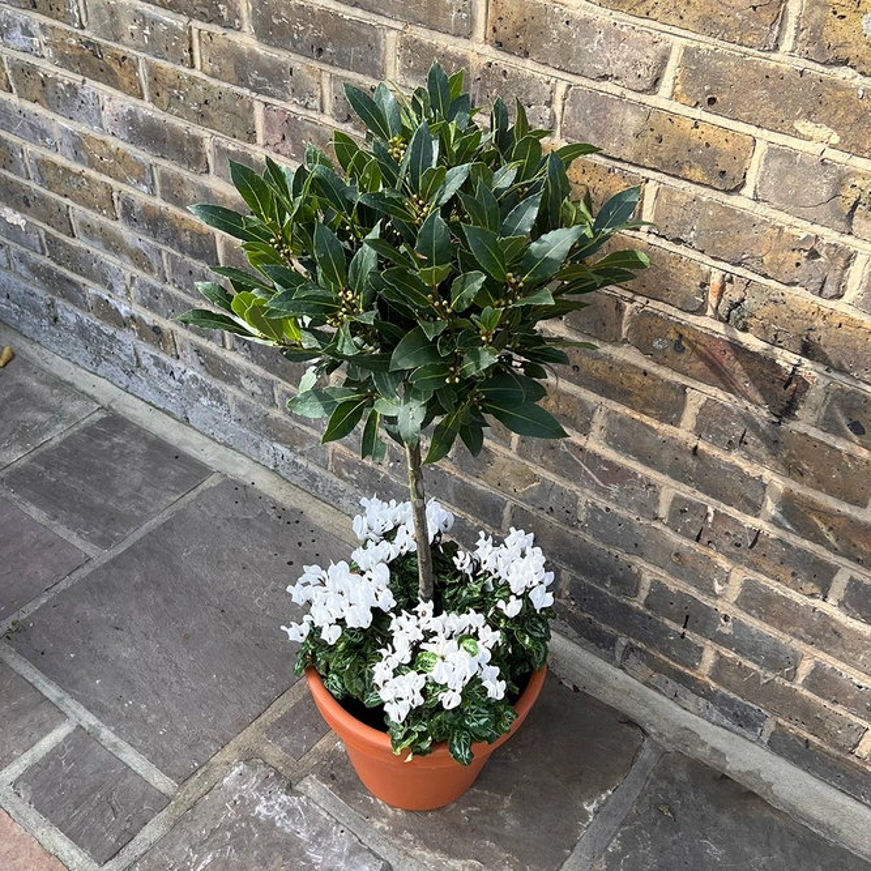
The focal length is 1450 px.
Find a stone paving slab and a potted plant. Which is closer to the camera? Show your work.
Stone paving slab: pixel (183, 626), depth ≈ 203.8 cm
Potted plant: pixel (415, 366), depth ≈ 140.1 cm
Compare the depths: 140.1 < 203.8
Closer: potted plant
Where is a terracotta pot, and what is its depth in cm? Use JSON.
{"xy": [421, 771], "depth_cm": 170.6}
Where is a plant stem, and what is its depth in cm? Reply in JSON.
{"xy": [419, 522], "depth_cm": 166.1}
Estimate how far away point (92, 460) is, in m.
2.336
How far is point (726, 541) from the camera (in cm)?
177.8
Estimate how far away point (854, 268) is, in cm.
153.1
